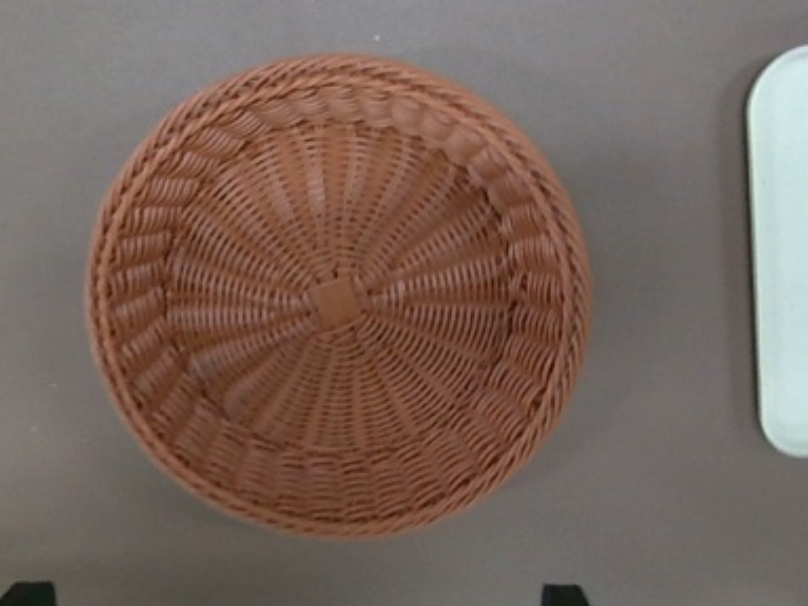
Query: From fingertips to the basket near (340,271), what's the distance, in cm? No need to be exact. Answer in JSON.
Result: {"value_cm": 36}
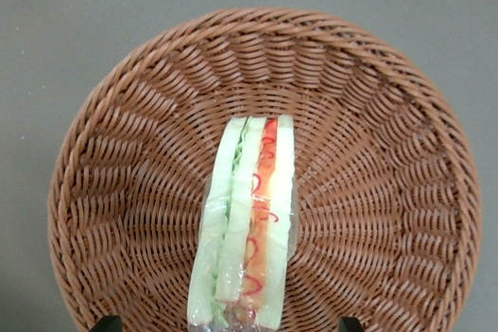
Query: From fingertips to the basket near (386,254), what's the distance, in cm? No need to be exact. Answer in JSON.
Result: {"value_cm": 17}
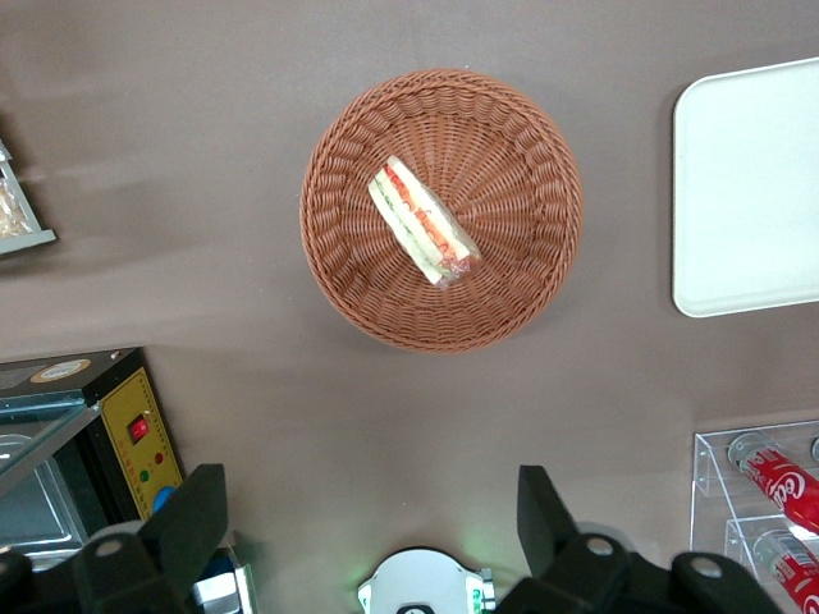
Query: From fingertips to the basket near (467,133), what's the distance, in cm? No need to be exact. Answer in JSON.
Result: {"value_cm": 44}
